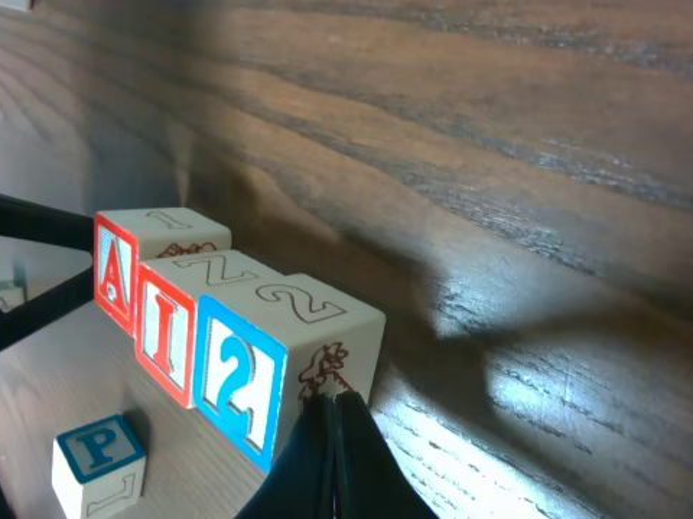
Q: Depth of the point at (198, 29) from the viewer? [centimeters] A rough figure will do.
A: around 14 centimeters
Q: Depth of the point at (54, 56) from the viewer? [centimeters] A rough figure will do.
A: around 22 centimeters
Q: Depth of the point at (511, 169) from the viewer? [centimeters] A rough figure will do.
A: around 8 centimeters
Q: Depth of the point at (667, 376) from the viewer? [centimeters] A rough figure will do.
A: around 7 centimeters
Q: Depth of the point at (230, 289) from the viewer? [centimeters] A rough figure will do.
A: around 10 centimeters
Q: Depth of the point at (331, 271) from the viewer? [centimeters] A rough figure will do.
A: around 12 centimeters
